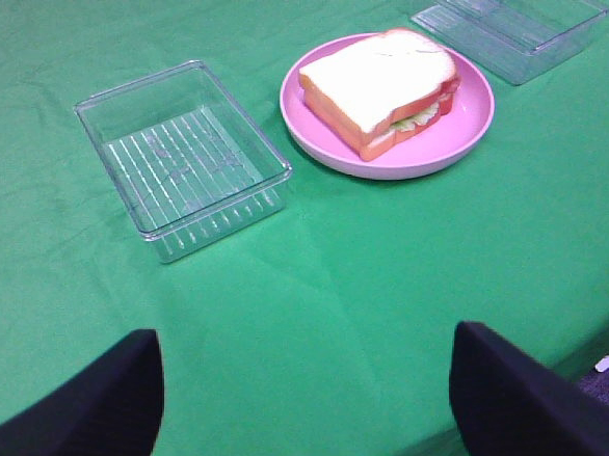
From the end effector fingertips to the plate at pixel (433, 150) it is 410 mm.
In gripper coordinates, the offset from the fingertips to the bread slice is 86 mm to the right, 24 mm up and 406 mm forward.
